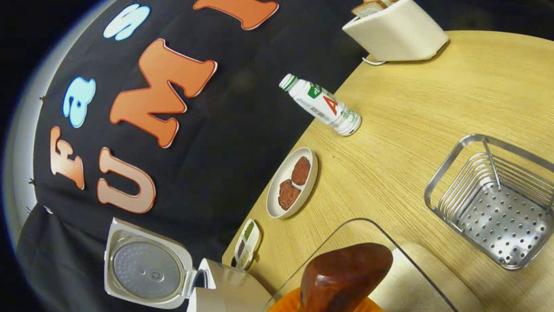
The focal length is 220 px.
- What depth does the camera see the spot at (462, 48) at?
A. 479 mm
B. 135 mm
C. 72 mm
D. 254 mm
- D. 254 mm
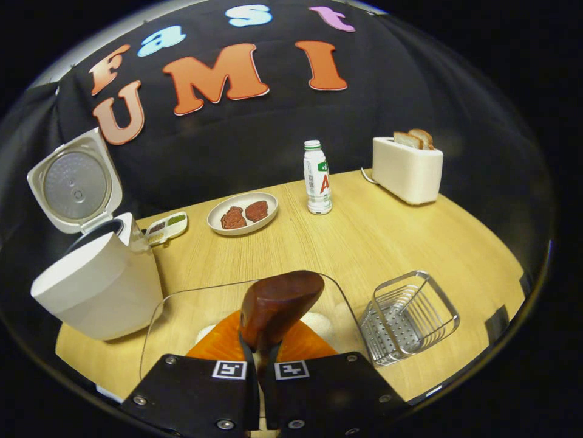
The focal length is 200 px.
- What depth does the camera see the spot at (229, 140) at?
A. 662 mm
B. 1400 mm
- A. 662 mm
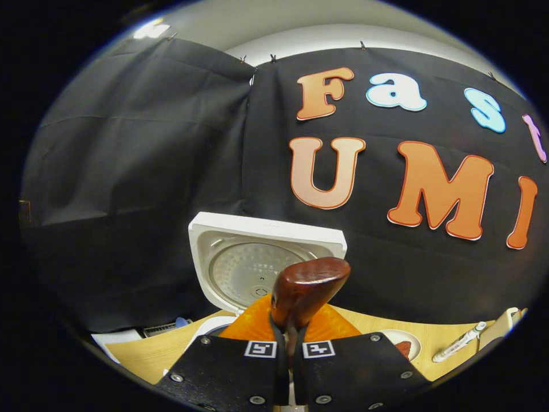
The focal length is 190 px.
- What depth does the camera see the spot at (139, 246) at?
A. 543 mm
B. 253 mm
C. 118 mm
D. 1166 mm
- A. 543 mm
